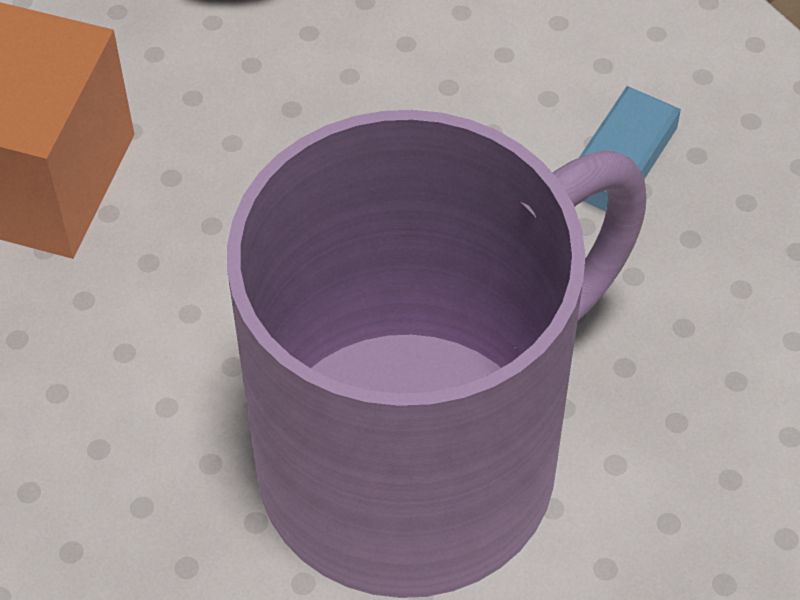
The span of the mug at (415,307) from edge to edge is 9 centimeters.
